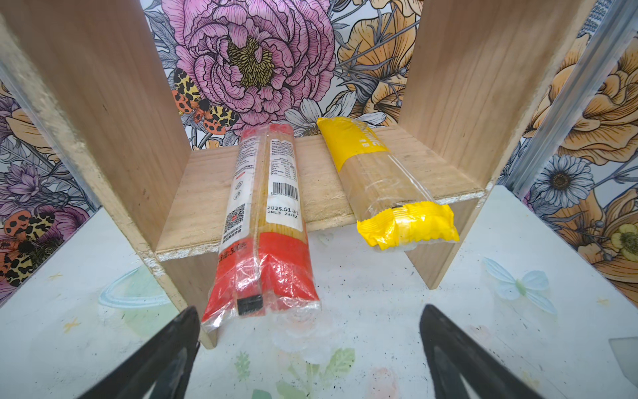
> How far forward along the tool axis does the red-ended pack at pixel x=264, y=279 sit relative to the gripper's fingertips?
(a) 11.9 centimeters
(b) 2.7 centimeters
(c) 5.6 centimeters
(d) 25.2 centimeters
(c) 5.6 centimeters
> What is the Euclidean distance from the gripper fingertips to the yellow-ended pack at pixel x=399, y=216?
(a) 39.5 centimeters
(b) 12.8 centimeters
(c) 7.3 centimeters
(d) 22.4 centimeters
(b) 12.8 centimeters
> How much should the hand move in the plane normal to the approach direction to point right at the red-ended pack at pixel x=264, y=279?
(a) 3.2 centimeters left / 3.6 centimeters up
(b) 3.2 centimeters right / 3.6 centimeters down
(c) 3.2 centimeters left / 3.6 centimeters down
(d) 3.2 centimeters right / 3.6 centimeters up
(c) 3.2 centimeters left / 3.6 centimeters down
